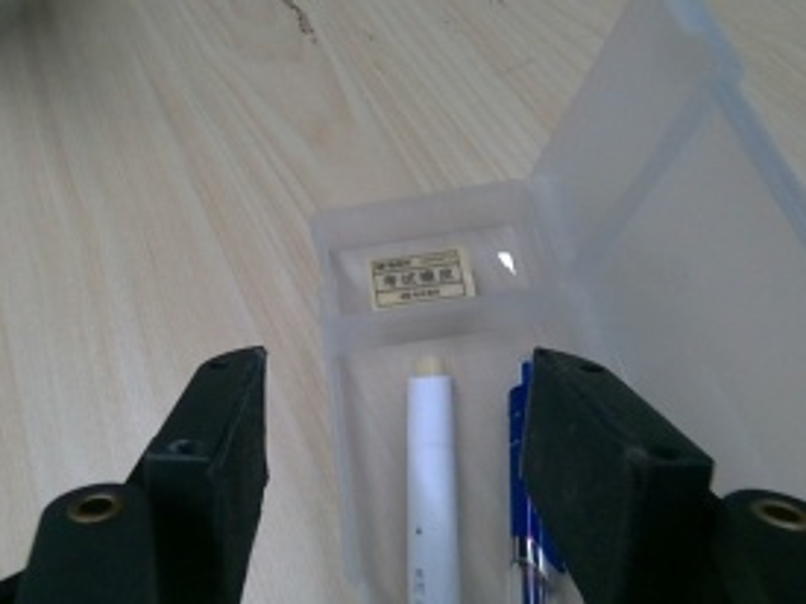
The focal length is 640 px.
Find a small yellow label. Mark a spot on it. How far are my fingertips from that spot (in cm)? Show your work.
Where the fingertips would meet: at (383, 386), depth ≈ 11.2 cm
Small yellow label: at (420, 274), depth ≈ 21.5 cm
Ahead = object depth − fingertip depth = 21.5 − 11.2 = 10.3 cm
Right of the fingertips ≈ 2.1 cm
Down from the fingertips ≈ -3.2 cm
Distance = √(ahead² + right² + down²) = √(10.3² + 2.1² + (-3.2)²) = 11.0 cm
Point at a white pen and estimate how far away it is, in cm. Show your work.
Location: (432, 494)
Edge pixels: (408, 530), (455, 530)
Size in the image = 455 − 408 = 47 px
Real size ≈ 1.2 cm
Distance from the camera = focal length × real size / size in the image = 640 × 1.2 / 47 = 16.3 cm
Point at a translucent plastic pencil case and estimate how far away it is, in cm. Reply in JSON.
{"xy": [476, 291], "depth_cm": 21.0}
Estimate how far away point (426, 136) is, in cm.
24.9
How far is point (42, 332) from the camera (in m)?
0.225
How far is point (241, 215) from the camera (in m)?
0.240
